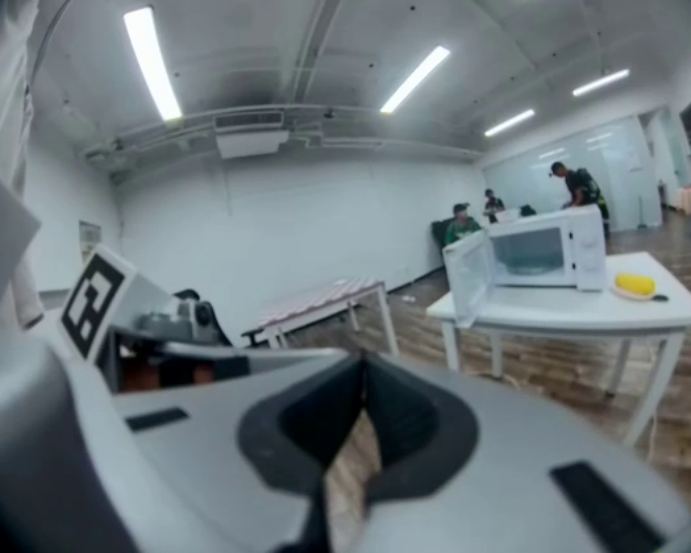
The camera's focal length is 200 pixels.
| point (365, 74) or point (517, 161) farther away | Point (517, 161). |
| point (202, 121) to point (308, 277) dist | 277 cm. |
| more remote of point (186, 194) and point (202, 121) | Point (186, 194). |
| point (252, 152) depth value | 255 cm. |
| viewer distance to point (269, 184) | 290 cm. |
| estimated 3D distance, point (517, 161) to point (269, 184) | 600 cm. |
| camera-to-point (308, 277) distance | 316 cm. |
